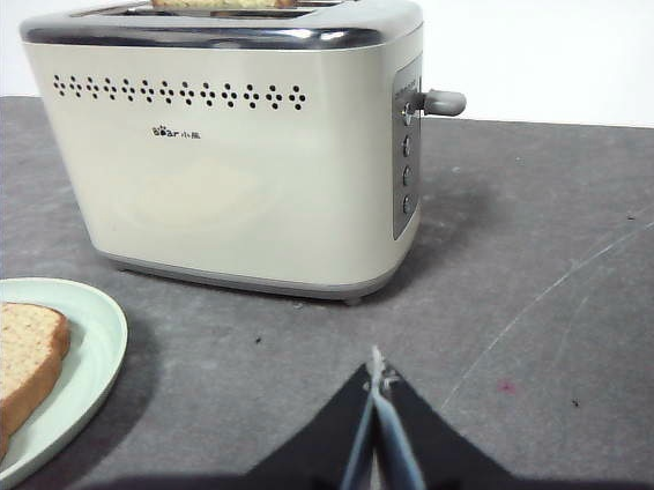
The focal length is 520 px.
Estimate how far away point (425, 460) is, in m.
0.085
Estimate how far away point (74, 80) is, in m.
0.316
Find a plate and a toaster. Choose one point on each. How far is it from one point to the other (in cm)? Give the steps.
Plate: at (98, 332), depth ≈ 32.9 cm
Toaster: at (240, 145), depth ≈ 30.4 cm
Gap across the image ≈ 14.7 cm
Depth gap = 32.9 - 30.4 = 2.5 cm
Straight-line distance = √(gap across the image² + depth gap²) = √(14.7² + 2.5²) = 14.9 cm
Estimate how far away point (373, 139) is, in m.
0.303
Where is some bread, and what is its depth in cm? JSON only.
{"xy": [35, 332], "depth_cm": 31.4}
